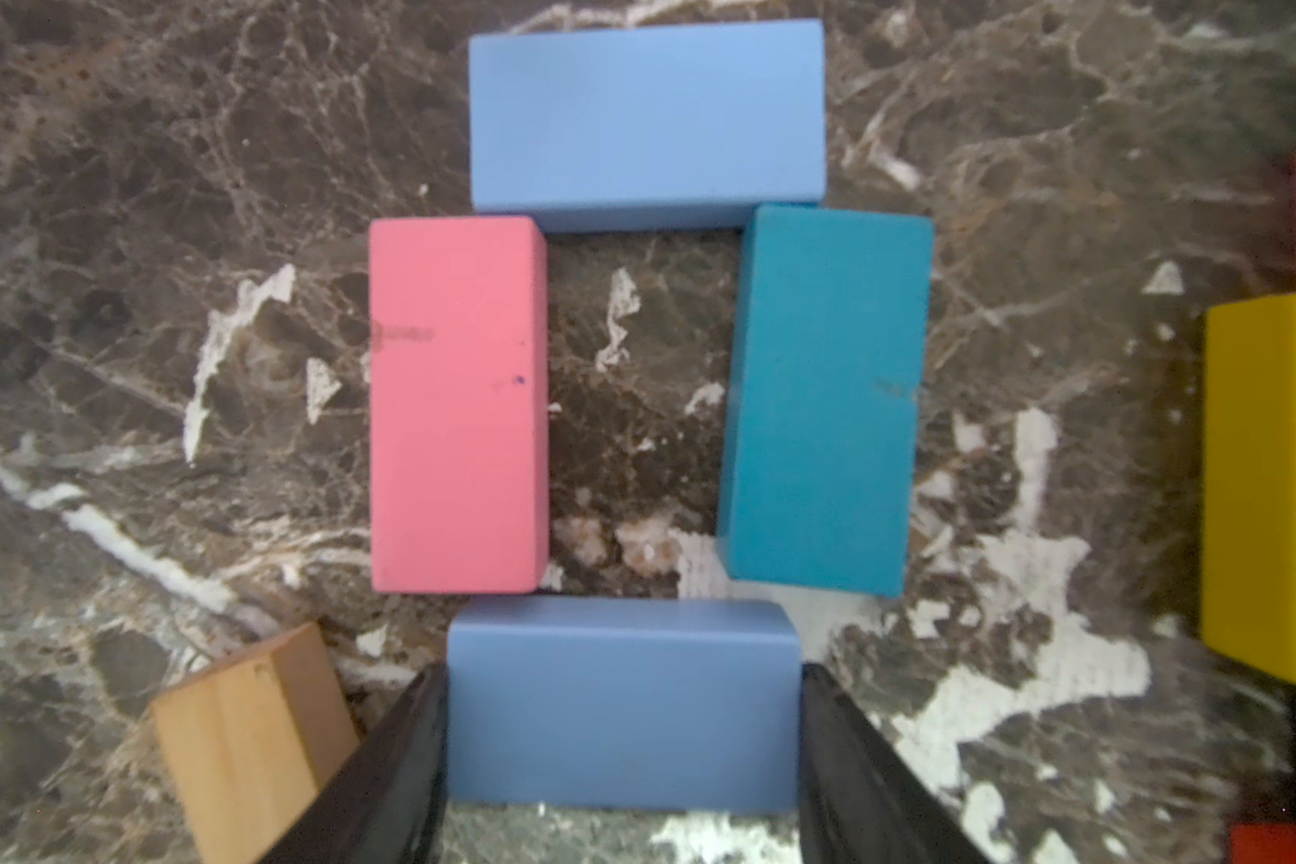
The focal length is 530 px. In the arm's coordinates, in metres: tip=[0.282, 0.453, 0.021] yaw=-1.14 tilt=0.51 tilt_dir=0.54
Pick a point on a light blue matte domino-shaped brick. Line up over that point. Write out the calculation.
Light blue matte domino-shaped brick: at (622, 701)
Going straight down, the gripper lands at: (622, 696)
Offset right in the picture ≈ 0.000 m
Offset up in the picture ≈ 0.003 m
Picture right, in the arm's axes = (cos(yaw), sin(yaw)) = (cos(-1.14), sin(-1.14)) = (0.418, -0.909)
Picture up, in the arm's axes = (-sin(yaw), cos(yaw)) = (0.909, 0.418)
Move = offset right * picture right + offset up * picture up = 0.000 * (0.418, -0.909) + 0.003 * (0.909, 0.418) = (0.003, 0.001) m
New position = tip + move = (0.282, 0.453) + (0.003, 0.001) = (0.285, 0.454) m
Length of the move = sqrt(0.003^2 + 0.001^2) = 0.003 m
Lined up before the move (within 0.02 m)? 0.003 < 0.02, so yes
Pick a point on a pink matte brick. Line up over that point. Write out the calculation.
Pink matte brick: at (456, 405)
Going straight down, the gripper lands at: (622, 696)
Offset right in the picture ≈ -0.029 m
Offset up in the picture ≈ 0.049 m
Picture right, in the arm's axes = (cos(yaw), sin(yaw)) = (cos(-1.14), sin(-1.14)) = (0.418, -0.909)
Picture up, in the arm's axes = (-sin(yaw), cos(yaw)) = (0.909, 0.418)
Move = offset right * picture right + offset up * picture up = -0.029 * (0.418, -0.909) + 0.049 * (0.909, 0.418) = (0.032, 0.047) m
New position = tip + move = (0.282, 0.453) + (0.032, 0.047) = (0.314, 0.500) m
Length of the move = sqrt(0.032^2 + 0.047^2) = 0.057 m
Lined up before the move (within 0.02 m)? 0.057 >= 0.02, so no
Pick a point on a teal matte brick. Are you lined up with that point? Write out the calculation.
Teal matte brick: at (824, 401)
Going straight down, the gripper lands at: (622, 696)
Offset right in the picture ≈ 0.034 m
Offset up in the picture ≈ 0.049 m
Picture right, in the arm's axes = (cos(yaw), sin(yaw)) = (cos(-1.14), sin(-1.14)) = (0.418, -0.909)
Picture up, in the arm's axes = (-sin(yaw), cos(yaw)) = (0.909, 0.418)
Move = offset right * picture right + offset up * picture up = 0.034 * (0.418, -0.909) + 0.049 * (0.909, 0.418) = (0.059, -0.010) m
New position = tip + move = (0.282, 0.453) + (0.059, -0.010) = (0.341, 0.443) m
Length of the move = sqrt(0.059^2 + (-0.010)^2) = 0.060 m
Lined up (within 0.02 m)? 0.060 >= 0.02, so no
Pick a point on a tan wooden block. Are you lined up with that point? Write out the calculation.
Tan wooden block: at (248, 729)
Going straight down, the gripper lands at: (622, 696)
Offset right in the picture ≈ -0.066 m
Offset up in the picture ≈ -0.005 m
Picture right, in the arm's axes = (cos(yaw), sin(yaw)) = (cos(-1.14), sin(-1.14)) = (0.418, -0.909)
Picture up, in the arm's axes = (-sin(yaw), cos(yaw)) = (0.909, 0.418)
Move = offset right * picture right + offset up * picture up = -0.066 * (0.418, -0.909) + (-0.005) * (0.909, 0.418) = (-0.032, 0.058) m
New position = tip + move = (0.282, 0.453) + (-0.032, 0.058) = (0.250, 0.511) m
Length of the move = sqrt((-0.032)^2 + 0.058^2) = 0.066 m
Lined up (within 0.02 m)? 0.066 >= 0.02, so no
